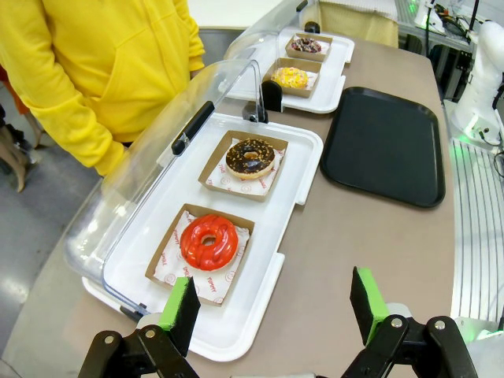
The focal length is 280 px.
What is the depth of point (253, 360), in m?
0.357
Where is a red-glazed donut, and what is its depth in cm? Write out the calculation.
Location: (205, 257)
Endpoints: (180, 242), (237, 242)
Apparent size = 237 − 180 = 57 px
True size ≈ 8.9 cm
Distance = focal length × true size / apparent size = 280 × 8.9 / 57 = 43.7 cm
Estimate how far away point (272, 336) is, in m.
0.375
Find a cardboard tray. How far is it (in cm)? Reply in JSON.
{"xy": [280, 145], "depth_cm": 55.7}
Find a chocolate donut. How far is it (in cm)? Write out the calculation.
Location: (250, 157)
Endpoints: (226, 159), (273, 159)
Apparent size = 273 − 226 = 47 px
True size ≈ 9.0 cm
Distance = focal length × true size / apparent size = 280 × 9.0 / 47 = 53.6 cm
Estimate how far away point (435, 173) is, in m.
0.520
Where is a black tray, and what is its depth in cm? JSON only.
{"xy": [382, 149], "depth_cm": 56.3}
